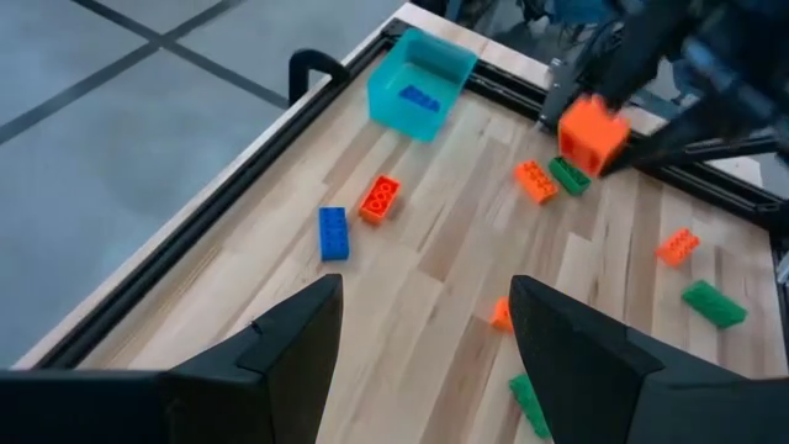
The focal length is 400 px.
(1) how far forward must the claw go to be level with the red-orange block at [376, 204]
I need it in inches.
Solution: Looks like 15.2 in.
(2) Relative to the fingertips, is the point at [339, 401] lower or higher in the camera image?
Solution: In the camera image, the point at [339, 401] appears lower than the fingertips.
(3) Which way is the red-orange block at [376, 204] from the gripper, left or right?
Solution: left
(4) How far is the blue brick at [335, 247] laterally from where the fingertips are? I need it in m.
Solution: 0.082 m left, approximately.
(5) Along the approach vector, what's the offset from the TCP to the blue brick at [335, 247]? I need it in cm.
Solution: 32.9 cm ahead.
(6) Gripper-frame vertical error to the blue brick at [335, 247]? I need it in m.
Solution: It's 0.126 m down.
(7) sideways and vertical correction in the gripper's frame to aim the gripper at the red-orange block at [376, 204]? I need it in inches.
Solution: Go 1.5 in left and 3.6 in down.
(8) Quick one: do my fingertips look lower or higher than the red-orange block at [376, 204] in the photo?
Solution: In the photo, the fingertips appear lower than the red-orange block at [376, 204].
